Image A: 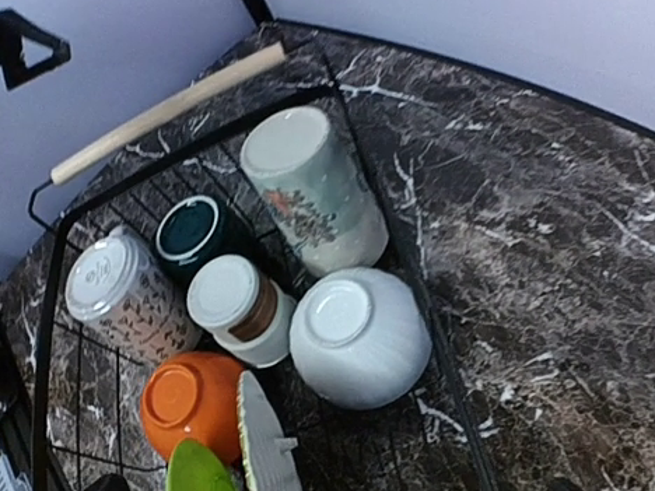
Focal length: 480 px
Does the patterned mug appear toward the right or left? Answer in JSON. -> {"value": "left"}
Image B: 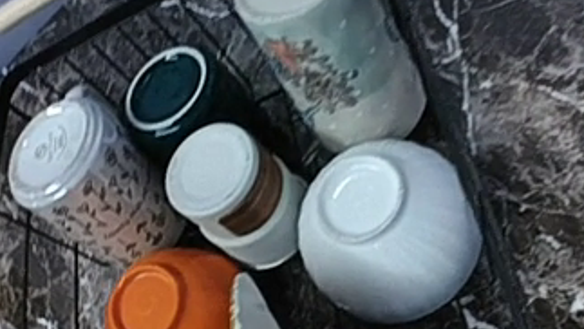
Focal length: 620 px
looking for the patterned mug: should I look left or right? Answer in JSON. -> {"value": "left"}
